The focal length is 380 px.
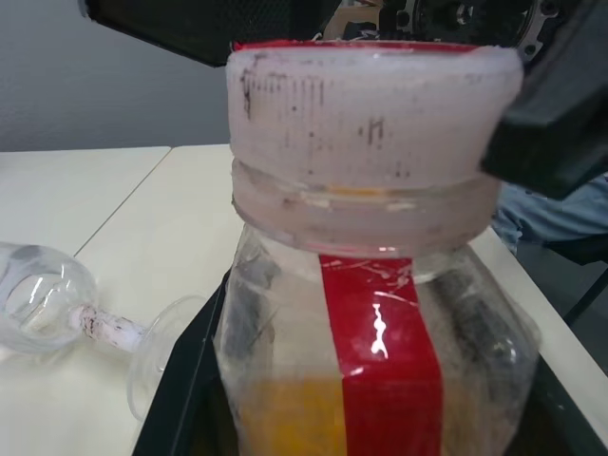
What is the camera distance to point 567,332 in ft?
0.844

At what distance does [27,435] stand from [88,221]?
0.848 ft

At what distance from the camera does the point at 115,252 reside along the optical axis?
0.356 m

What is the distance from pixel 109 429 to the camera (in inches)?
8.06

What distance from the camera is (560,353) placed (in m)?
0.242

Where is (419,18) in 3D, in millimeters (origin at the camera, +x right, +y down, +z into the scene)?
(37, -69, 120)

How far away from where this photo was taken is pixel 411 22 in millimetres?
121

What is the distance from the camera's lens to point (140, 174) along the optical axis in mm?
522

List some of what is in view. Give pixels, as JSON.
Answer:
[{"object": "wine glass", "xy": [58, 309]}]

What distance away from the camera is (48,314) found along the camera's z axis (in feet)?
0.886

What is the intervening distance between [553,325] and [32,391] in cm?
34.5

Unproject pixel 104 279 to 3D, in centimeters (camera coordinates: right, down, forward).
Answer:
(-16.8, 4.1, 31.2)

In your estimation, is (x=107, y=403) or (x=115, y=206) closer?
(x=107, y=403)

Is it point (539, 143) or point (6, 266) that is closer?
point (539, 143)

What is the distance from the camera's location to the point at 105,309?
0.907 feet

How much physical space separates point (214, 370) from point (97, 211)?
1.442 ft

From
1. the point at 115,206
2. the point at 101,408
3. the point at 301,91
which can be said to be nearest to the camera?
the point at 301,91
